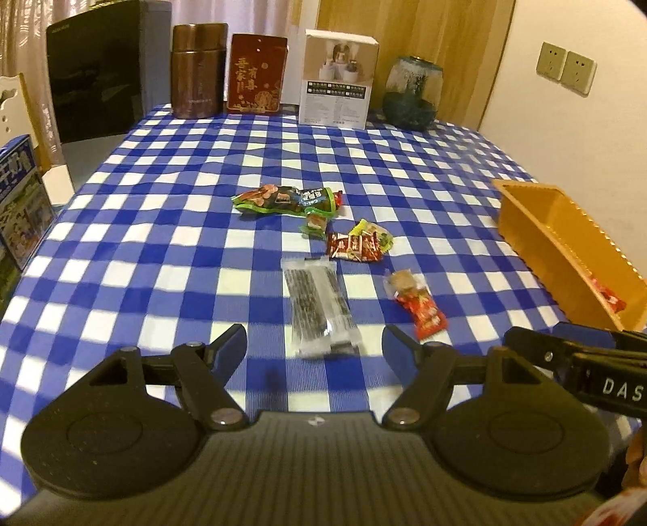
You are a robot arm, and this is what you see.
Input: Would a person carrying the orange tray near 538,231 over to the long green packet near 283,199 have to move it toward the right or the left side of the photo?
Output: Left
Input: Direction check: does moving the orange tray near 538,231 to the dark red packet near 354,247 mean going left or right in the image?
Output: Left
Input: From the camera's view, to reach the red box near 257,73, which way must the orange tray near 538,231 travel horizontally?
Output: Left
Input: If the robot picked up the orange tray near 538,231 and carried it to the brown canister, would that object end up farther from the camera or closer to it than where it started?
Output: Farther
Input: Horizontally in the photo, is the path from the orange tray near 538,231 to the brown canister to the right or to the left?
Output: Left
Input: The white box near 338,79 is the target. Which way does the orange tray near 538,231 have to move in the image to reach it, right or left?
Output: Left
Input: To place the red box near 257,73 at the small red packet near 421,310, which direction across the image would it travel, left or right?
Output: Right
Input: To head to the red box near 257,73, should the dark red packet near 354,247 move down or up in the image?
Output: Up
